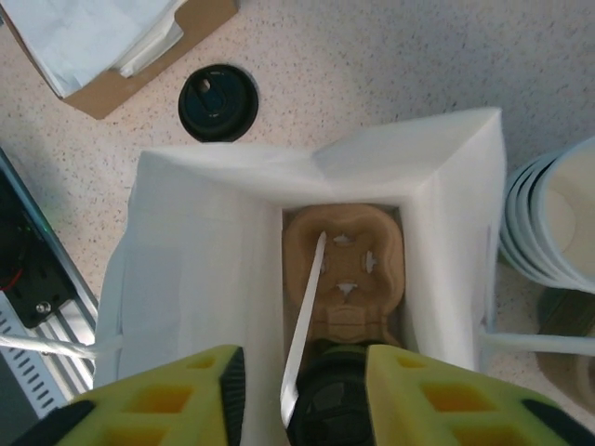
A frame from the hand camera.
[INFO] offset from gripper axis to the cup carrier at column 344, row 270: right: 4 cm, then down: 12 cm
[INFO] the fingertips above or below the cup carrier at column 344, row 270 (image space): below
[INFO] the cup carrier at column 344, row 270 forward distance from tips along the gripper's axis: 23 cm
